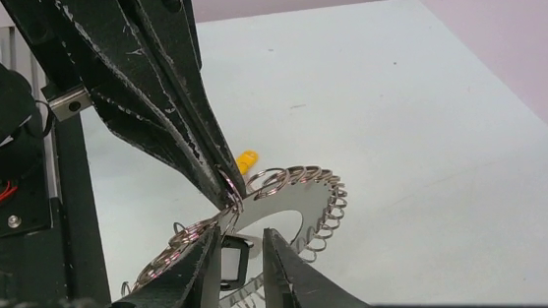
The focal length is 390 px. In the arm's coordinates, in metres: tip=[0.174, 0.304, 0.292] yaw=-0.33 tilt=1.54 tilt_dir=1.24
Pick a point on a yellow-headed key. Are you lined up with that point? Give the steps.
Yellow-headed key: pixel (246, 159)
Spot straight below the gripper: (237, 263)
Error right in the picture ≈ 0.025 m
Error up in the picture ≈ 0.269 m
Picture right, in the arm's axes = (cos(yaw), sin(yaw)) = (cos(-0.33), sin(-0.33)) = (0.946, -0.324)
Picture up, in the arm's axes = (-sin(yaw), cos(yaw)) = (0.324, 0.946)
Move = error right × picture right + error up × picture up = 0.025 × (0.946, -0.324) + 0.269 × (0.324, 0.946) = (0.111, 0.246) m
Goal = tip + move = (0.174, 0.304) + (0.111, 0.246) = (0.285, 0.550) m
Distance to move = √(0.111² + 0.246²) = 0.270 m
Lined up (within 0.02 m)? 0.270 ≥ 0.02, so no
